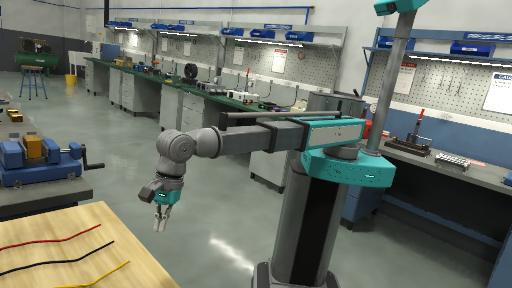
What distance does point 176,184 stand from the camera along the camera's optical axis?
66.6 cm

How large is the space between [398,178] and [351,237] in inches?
35.09

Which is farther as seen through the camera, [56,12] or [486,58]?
[56,12]

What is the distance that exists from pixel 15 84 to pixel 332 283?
8.48 meters

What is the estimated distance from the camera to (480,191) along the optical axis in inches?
103.56

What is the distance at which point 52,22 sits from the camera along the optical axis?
9.18 m

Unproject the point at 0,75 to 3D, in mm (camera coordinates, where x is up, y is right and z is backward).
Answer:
(1824, -6804, -7955)

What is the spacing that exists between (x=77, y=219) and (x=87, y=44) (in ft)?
32.81

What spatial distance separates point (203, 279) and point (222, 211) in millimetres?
904

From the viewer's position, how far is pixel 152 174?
3.35 metres

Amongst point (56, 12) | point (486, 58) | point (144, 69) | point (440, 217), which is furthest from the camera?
point (56, 12)

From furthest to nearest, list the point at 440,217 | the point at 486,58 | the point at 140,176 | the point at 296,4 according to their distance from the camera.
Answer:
the point at 296,4 → the point at 140,176 → the point at 440,217 → the point at 486,58

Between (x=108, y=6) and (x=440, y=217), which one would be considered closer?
(x=440, y=217)

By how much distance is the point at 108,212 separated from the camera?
96.6 cm

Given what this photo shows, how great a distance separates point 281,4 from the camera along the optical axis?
155.21 inches

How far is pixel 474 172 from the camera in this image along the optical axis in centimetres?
217.0

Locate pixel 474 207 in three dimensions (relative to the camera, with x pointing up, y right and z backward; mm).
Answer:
(-568, 1954, -2672)

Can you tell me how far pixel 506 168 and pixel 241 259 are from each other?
2.27 m

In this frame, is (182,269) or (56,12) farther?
(56,12)

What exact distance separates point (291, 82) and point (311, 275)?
9.013ft

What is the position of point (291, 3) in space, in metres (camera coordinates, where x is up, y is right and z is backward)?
(1.802, 0.455, -3.831)

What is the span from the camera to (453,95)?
8.781ft

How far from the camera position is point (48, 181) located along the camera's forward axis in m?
1.10
